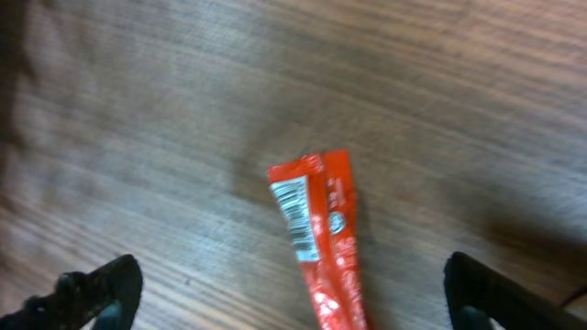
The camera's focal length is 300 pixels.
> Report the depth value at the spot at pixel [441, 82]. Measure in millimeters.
108
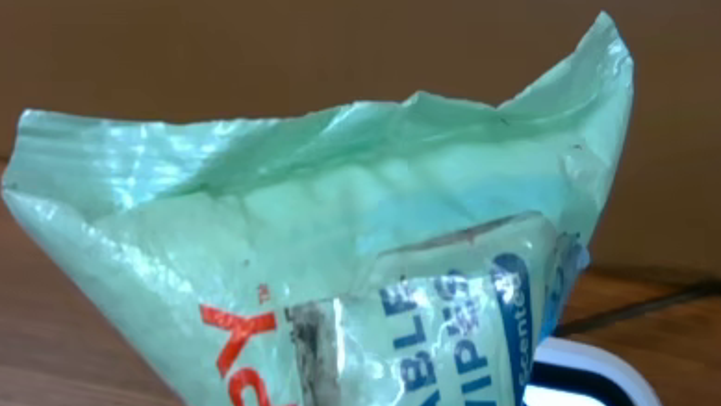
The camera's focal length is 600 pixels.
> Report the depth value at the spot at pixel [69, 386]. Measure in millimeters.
252
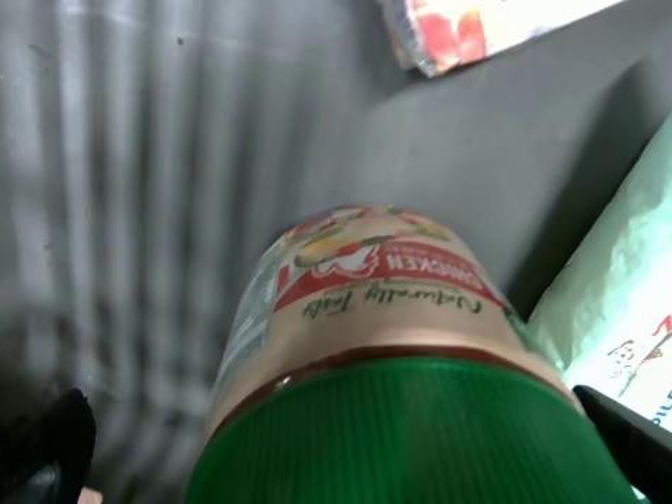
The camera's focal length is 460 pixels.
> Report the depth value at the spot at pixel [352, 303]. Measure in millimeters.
71
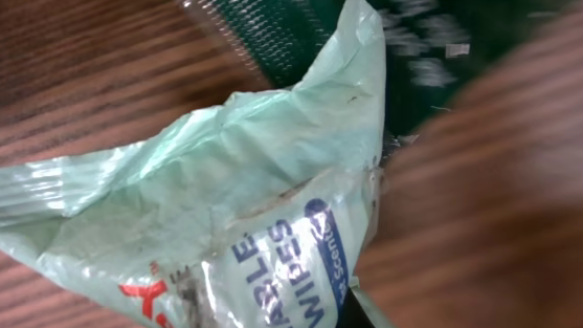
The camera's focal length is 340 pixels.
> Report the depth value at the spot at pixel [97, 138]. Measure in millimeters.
120
